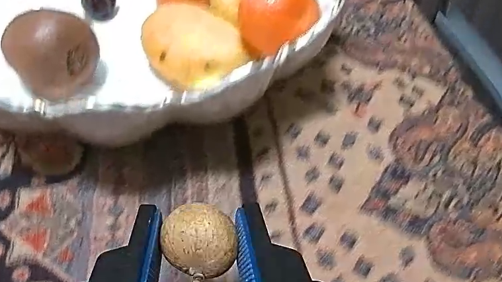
**Question:** After rotating the image a quarter turn to the right, would the small dark plum at pixel (x=99, y=1) sit above or below the small tan round fruit at pixel (x=198, y=238)?
[A] below
[B] above
**Answer:** B

**Question:** Which direction would be a mistaken instruction for sliding from the small tan round fruit at pixel (x=198, y=238) over to the small dark plum at pixel (x=99, y=1) in this image, right or left?
[A] right
[B] left
**Answer:** A

**Question:** Trimming the picture strip by strip from its top, does the small dark plum at pixel (x=99, y=1) survive longer than the small tan round fruit at pixel (x=198, y=238)?
[A] no
[B] yes
**Answer:** A

**Question:** If this image were a map with north pointing down, which of the small tan round fruit at pixel (x=198, y=238) or the small dark plum at pixel (x=99, y=1) would lie further north?
[A] the small tan round fruit
[B] the small dark plum
**Answer:** A

